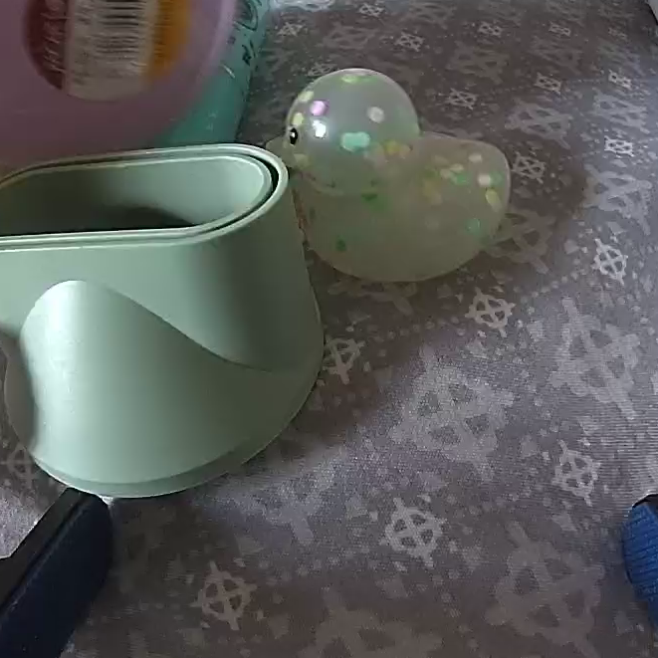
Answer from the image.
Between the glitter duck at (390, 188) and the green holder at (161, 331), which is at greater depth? The glitter duck
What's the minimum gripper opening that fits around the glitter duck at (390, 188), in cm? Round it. About 4 centimeters
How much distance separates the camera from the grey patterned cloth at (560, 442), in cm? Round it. About 12 centimeters
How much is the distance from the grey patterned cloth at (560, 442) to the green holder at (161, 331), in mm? About 82 millimeters
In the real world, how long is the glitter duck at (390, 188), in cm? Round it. About 5 centimeters
